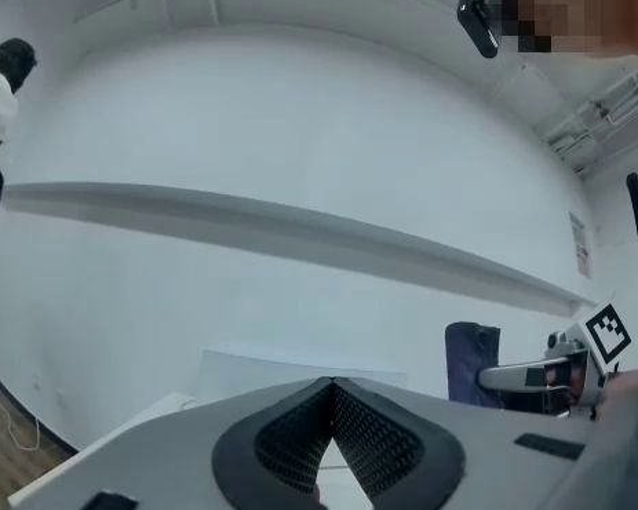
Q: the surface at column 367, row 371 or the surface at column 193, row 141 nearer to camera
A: Should be the surface at column 367, row 371.
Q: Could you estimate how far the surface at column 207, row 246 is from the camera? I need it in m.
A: The camera is 0.863 m from the surface at column 207, row 246.
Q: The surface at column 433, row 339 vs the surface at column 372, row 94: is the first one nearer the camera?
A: yes
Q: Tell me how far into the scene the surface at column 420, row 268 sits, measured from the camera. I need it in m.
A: Around 0.948 m.
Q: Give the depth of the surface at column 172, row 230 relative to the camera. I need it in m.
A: Somewhere near 0.863 m.
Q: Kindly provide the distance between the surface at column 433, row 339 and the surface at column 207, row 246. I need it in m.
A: Approximately 1.126 m.
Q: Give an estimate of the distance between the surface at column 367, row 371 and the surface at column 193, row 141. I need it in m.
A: It's about 1.095 m.
